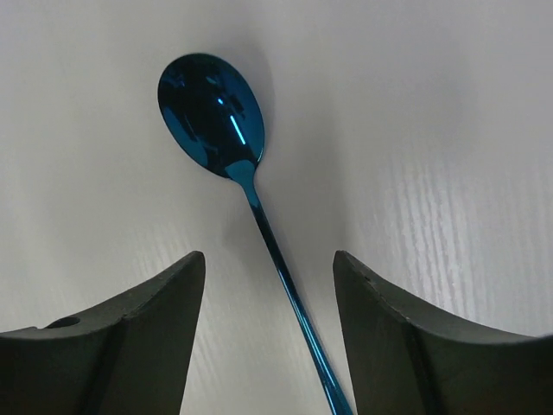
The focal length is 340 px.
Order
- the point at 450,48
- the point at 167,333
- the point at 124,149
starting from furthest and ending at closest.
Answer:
the point at 124,149 > the point at 450,48 > the point at 167,333

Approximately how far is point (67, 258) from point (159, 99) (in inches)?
3.94

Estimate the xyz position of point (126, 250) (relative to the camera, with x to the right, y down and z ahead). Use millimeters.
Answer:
(-77, 20, 172)

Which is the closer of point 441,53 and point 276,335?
point 441,53

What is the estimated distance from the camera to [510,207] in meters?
0.145

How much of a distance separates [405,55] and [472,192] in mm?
65

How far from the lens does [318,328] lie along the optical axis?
6.52 inches

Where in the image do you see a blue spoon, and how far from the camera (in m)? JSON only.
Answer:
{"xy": [211, 107], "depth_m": 0.142}

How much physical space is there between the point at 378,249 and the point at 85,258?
149 millimetres

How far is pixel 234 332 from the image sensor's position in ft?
0.565

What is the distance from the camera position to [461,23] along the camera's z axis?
13.6 centimetres

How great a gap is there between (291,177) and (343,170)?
0.077 ft

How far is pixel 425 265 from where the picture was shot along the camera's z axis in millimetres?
154

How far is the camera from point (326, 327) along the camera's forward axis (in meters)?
0.165

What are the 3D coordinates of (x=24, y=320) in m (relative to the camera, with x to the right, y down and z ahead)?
(-0.142, 0.062, 0.188)

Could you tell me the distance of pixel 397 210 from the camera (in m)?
0.151

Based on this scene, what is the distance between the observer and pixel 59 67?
0.161 meters

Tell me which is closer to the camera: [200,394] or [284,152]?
[284,152]
